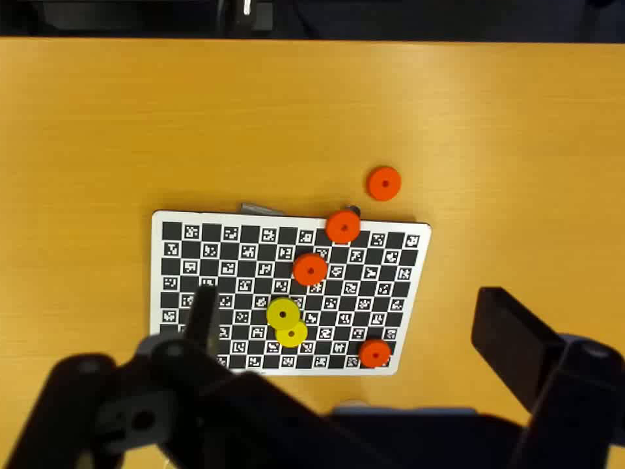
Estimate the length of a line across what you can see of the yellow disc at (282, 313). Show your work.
True size: about 3.7 cm
Edge pixels: (266, 313), (299, 313)
Size in the image = 299 - 266 = 33 px
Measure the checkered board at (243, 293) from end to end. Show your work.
True size: about 29.7 cm
Edge pixels: (150, 289), (413, 301)
Size in the image = sqrt((413 - 150)^2 + (301 - 289)^2) = 263 px
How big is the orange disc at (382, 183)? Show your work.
True size: about 3.7 cm
Edge pixels: (367, 183), (401, 183)
Size in the image = 401 - 367 = 34 px
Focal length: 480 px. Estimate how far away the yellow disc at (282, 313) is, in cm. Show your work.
Depth = focal length * true size / size in the image = 480 * 3.7 / 33 = 53.8 cm
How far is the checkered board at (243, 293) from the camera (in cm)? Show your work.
Depth = focal length * true size / size in the image = 480 * 29.7 / 263 = 54.2 cm
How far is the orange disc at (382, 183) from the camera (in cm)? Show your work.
Depth = focal length * true size / size in the image = 480 * 3.7 / 34 = 52.2 cm
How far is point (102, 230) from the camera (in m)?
0.496
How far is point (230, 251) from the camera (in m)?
0.502
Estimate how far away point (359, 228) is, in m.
0.498
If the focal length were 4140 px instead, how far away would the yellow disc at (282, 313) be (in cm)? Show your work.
Depth = focal length * true size / size in the image = 4140 * 3.7 / 33 = 464.2 cm
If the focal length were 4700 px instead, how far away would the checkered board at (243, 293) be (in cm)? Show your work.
Depth = focal length * true size / size in the image = 4700 * 29.7 / 263 = 530.8 cm
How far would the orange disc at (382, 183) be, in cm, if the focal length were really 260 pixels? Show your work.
Depth = focal length * true size / size in the image = 260 * 3.7 / 34 = 28.3 cm
